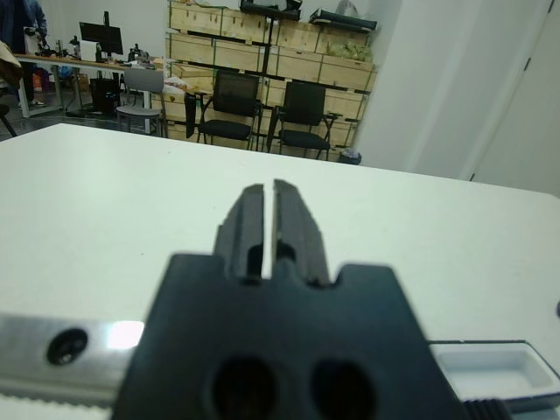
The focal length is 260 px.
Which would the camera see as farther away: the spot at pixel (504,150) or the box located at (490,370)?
The spot at pixel (504,150)

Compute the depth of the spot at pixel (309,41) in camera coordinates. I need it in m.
About 2.62 meters

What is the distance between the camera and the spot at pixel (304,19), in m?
About 2.63 meters

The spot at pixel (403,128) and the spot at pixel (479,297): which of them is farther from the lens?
The spot at pixel (403,128)

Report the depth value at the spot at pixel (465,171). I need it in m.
About 2.58 meters

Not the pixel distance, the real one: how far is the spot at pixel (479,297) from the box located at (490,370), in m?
About 0.11 meters

